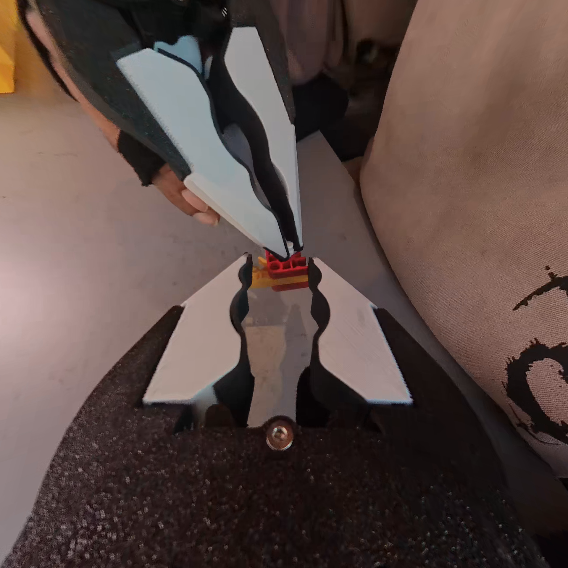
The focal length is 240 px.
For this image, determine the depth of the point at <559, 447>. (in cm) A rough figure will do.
approx. 14 cm
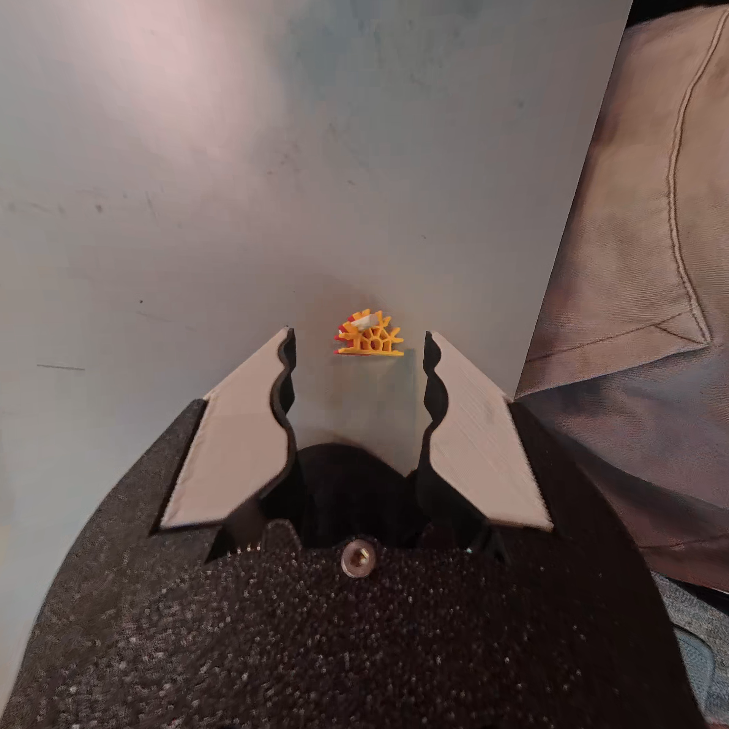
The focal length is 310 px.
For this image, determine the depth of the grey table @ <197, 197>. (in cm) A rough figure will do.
approx. 18 cm
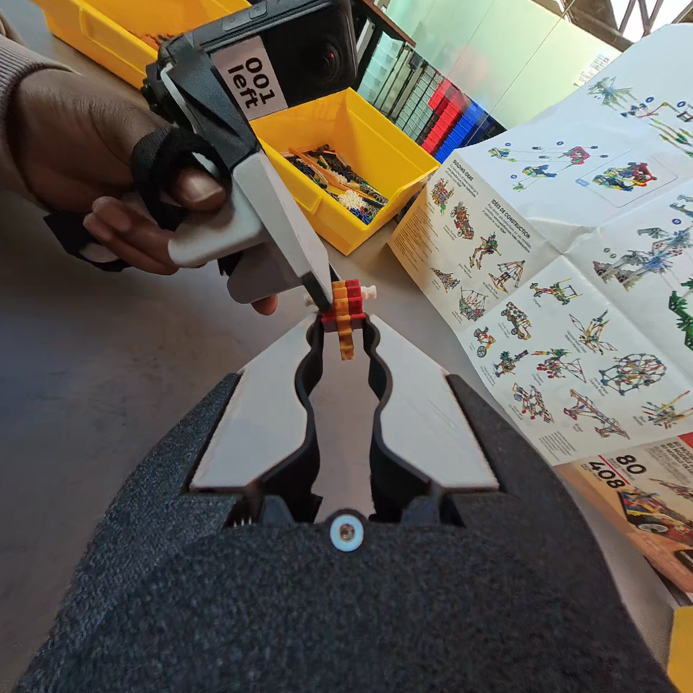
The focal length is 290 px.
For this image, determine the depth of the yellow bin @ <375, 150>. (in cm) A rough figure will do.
approx. 52 cm
